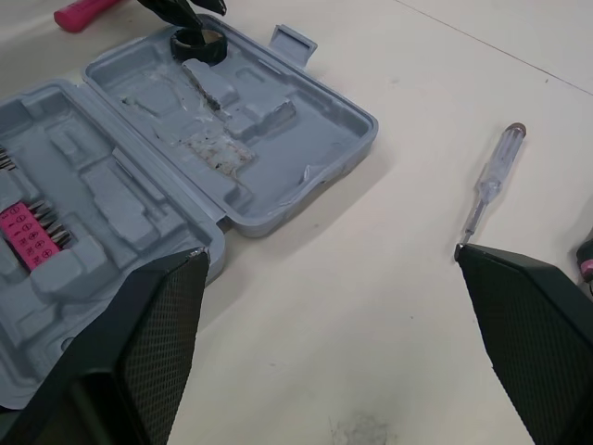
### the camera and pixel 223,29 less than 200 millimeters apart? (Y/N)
N.

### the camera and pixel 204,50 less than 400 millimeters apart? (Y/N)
Y.

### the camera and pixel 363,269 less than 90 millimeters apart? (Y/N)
N.

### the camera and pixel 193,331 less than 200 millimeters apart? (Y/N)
Y.

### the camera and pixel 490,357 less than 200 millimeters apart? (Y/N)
Y.

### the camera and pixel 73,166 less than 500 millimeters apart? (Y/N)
Y.

